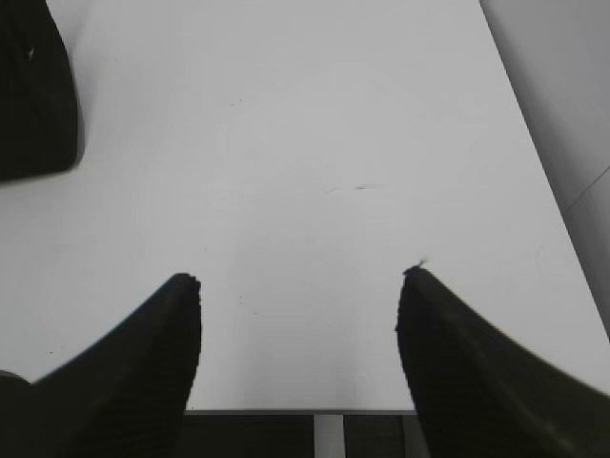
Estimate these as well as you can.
1. I'd like to know the vertical offset, gripper frame, from my fingers' line to the black bag at x=39, y=107.
That's 2 mm up, gripper frame.
2. After a 110 mm push forward along its pointing axis, is the end effector still shy of the black bag at x=39, y=107? Yes or no?
Yes.
3. how far left or right do the fingers have to go to be in line with the black bag at x=39, y=107
For the black bag at x=39, y=107: 182 mm to the left.
